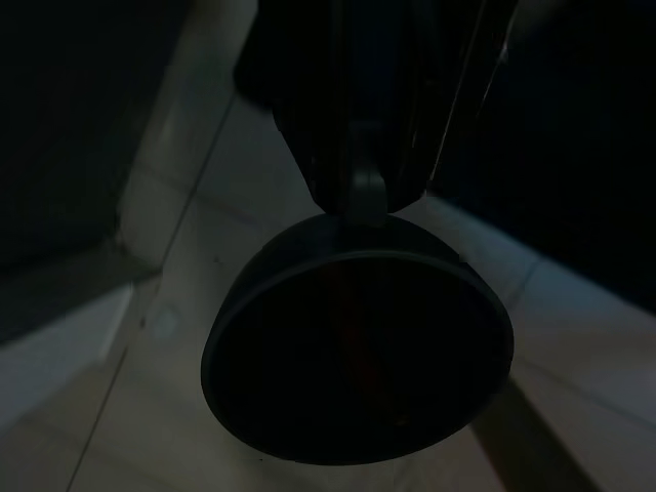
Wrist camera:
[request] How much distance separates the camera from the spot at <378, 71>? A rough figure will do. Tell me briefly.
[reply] Roughly 0.08 meters from the viewpoint.
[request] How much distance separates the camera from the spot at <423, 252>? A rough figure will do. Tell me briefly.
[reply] Roughly 0.08 meters from the viewpoint.
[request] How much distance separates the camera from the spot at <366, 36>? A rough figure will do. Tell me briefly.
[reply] Roughly 0.08 meters from the viewpoint.
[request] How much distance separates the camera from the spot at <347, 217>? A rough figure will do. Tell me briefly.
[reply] Roughly 0.08 meters from the viewpoint.
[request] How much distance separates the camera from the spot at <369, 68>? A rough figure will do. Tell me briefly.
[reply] Roughly 0.08 meters from the viewpoint.
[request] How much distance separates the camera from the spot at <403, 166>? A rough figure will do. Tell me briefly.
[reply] Roughly 0.08 meters from the viewpoint.
